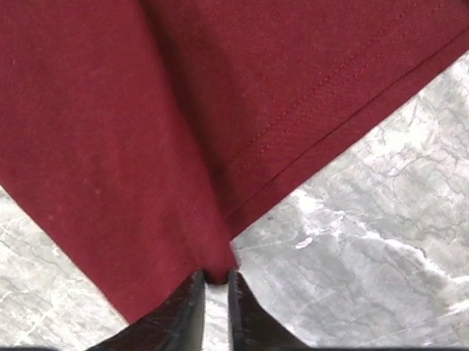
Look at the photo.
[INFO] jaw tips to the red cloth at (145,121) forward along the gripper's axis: 0.066 meters
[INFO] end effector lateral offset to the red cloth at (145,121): 0.032 meters left
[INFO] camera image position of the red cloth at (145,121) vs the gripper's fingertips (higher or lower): higher
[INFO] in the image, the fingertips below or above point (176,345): above
